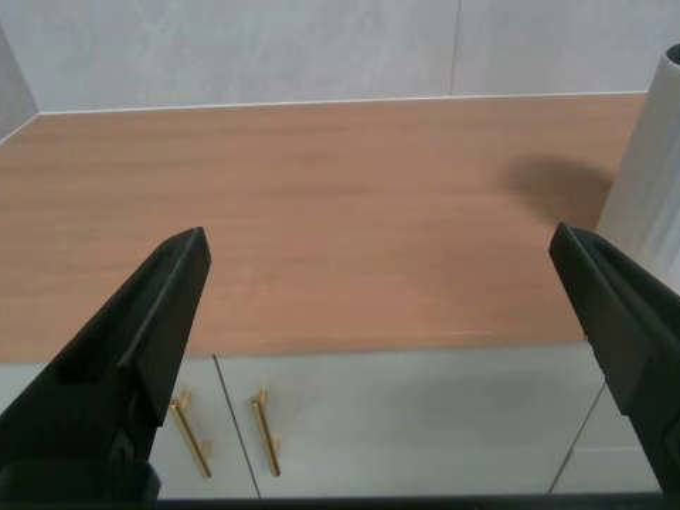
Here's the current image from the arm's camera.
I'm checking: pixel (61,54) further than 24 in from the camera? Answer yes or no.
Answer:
yes
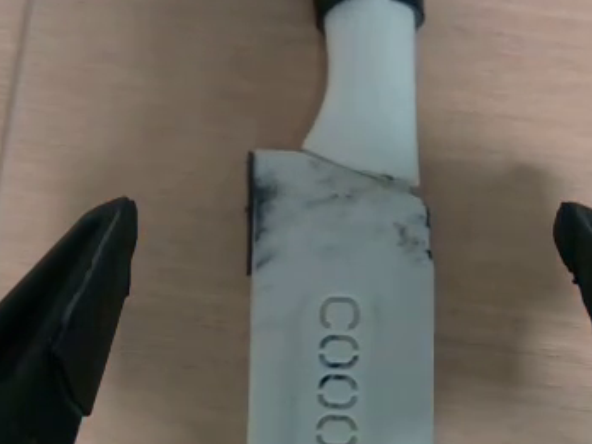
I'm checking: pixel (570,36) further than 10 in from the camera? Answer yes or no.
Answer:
no
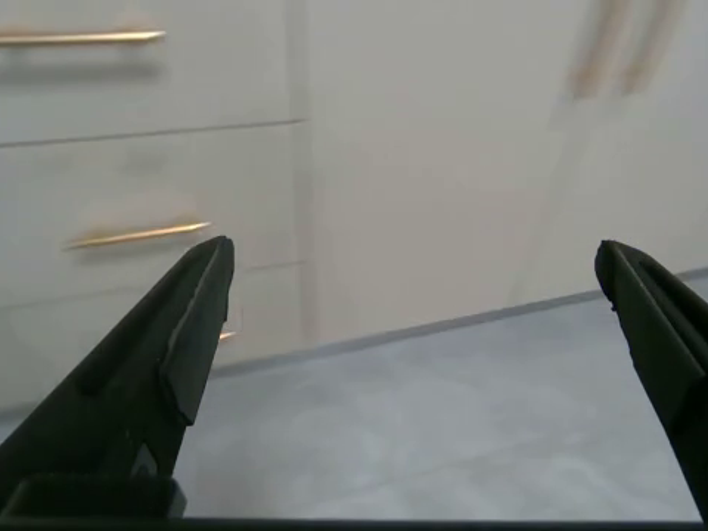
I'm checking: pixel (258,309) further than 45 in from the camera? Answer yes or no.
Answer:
no
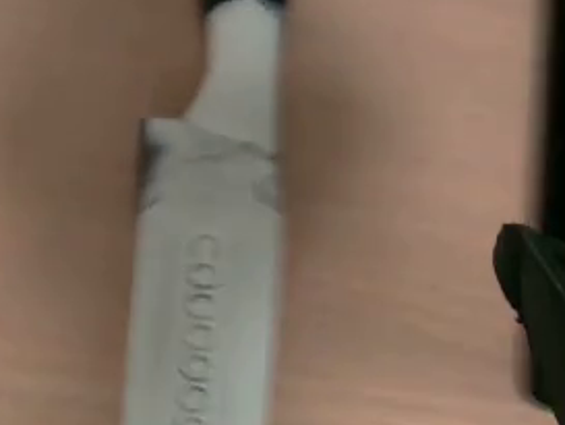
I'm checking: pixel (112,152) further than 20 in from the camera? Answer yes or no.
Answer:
no
